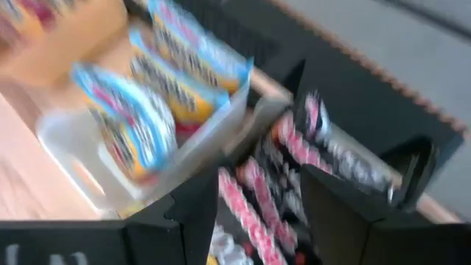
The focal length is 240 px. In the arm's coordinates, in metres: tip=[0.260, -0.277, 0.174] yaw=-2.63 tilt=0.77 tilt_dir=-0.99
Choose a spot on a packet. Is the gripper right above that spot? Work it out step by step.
Packet: pixel (210, 61)
Going straight down, the gripper lands at: (259, 201)
Gap right in the picture ≈ -0.042 m
Gap up in the picture ≈ 0.127 m
Picture right, in the arm's axes = (cos(yaw), sin(yaw)) = (cos(-2.63), sin(-2.63)) = (-0.872, -0.490)
Picture up, in the arm's axes = (-sin(yaw), cos(yaw)) = (0.490, -0.872)
Move = gap right · picture right + gap up · picture up = -0.042 · (-0.872, -0.490) + 0.127 · (0.490, -0.872) = (0.099, -0.090) m
Target = tip + move = (0.260, -0.277) + (0.099, -0.090) = (0.359, -0.367) m
Distance to move = √(0.099² + (-0.090)²) = 0.134 m
Lined up (within 0.02 m)? 0.134 ≥ 0.02, so no
